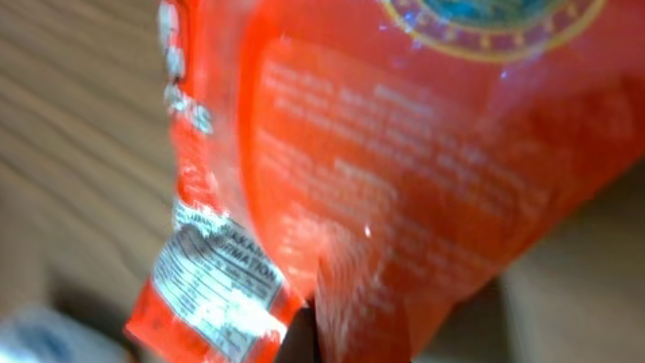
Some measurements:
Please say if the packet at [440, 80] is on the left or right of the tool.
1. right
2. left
1
